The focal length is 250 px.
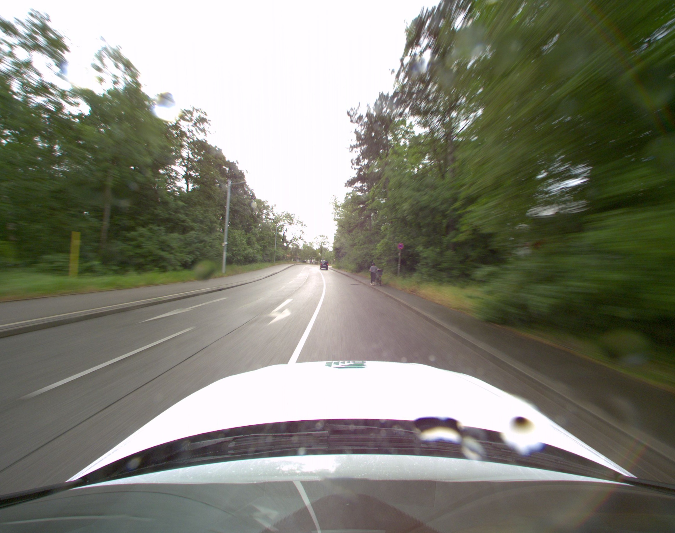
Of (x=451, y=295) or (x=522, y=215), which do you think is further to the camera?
(x=451, y=295)

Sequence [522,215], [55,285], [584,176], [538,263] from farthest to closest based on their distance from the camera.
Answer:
[55,285]
[522,215]
[538,263]
[584,176]

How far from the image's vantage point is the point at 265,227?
2258 inches

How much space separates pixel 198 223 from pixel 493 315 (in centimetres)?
2381

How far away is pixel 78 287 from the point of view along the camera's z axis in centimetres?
962

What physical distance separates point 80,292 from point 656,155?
50.8ft

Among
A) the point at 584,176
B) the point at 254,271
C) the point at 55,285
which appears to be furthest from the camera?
the point at 254,271

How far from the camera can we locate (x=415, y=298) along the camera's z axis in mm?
10641

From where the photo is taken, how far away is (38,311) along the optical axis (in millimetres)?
6577

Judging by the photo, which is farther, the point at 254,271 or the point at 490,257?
the point at 254,271

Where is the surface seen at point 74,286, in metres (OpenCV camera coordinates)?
(-10.15, 0.80, 9.59)

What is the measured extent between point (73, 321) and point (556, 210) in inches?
449

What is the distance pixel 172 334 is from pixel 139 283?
30.8 ft

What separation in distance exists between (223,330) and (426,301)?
7.03m

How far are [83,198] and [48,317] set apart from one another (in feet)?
44.2

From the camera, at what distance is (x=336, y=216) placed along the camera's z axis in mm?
58365

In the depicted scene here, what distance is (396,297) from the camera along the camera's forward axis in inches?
435

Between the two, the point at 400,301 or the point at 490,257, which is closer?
the point at 400,301

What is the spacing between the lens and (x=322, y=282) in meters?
20.7

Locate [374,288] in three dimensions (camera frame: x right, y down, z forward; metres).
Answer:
(2.07, 1.45, 16.04)

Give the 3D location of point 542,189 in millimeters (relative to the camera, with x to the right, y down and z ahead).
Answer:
(4699, -1744, 5919)

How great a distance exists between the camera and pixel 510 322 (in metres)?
5.76

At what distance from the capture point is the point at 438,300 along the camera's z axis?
9575 millimetres
